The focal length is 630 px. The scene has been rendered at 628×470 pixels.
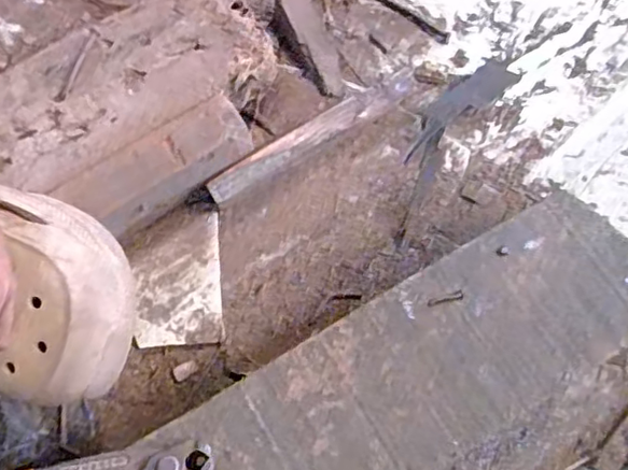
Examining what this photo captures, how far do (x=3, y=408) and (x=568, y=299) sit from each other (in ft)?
1.367

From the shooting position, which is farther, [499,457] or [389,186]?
[389,186]

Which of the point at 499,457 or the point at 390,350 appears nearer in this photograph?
the point at 390,350

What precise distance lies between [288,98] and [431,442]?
0.305m

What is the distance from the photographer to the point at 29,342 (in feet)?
1.231

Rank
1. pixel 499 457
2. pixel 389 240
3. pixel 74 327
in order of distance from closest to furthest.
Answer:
pixel 74 327 → pixel 499 457 → pixel 389 240

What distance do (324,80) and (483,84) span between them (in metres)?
0.138

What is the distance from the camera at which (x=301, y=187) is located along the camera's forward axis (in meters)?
0.518

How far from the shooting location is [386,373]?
1.335ft

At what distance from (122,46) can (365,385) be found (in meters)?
0.320

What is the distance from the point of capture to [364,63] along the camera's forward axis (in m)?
0.552

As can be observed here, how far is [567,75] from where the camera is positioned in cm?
55.3

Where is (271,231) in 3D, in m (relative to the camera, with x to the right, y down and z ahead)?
(-0.034, -0.003, 0.509)

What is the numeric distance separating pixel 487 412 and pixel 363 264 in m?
0.153

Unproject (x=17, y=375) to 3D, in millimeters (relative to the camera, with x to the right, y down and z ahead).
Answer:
(-177, 84, 376)

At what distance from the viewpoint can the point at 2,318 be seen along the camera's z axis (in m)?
0.355

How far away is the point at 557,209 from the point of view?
43.7cm

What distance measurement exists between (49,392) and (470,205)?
33.9 centimetres

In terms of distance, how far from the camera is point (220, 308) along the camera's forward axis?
0.491 metres

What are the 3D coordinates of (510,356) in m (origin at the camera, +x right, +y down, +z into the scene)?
(0.127, 0.079, 0.407)

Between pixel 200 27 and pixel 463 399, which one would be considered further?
pixel 200 27

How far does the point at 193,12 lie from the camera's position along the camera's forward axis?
502 millimetres

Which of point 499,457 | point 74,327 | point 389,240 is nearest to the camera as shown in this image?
point 74,327
